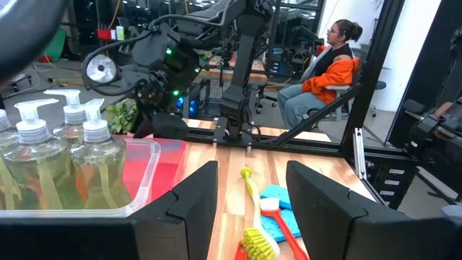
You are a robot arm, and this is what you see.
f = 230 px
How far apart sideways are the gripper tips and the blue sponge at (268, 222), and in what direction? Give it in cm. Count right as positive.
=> 5.5
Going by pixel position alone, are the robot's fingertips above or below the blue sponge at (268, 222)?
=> above
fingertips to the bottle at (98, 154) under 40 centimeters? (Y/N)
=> Y
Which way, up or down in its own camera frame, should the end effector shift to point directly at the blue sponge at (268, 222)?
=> down
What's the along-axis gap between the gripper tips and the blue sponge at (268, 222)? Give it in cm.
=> 24.9
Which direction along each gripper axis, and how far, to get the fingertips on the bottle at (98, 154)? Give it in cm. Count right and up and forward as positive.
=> (-15.9, -5.6, 13.6)
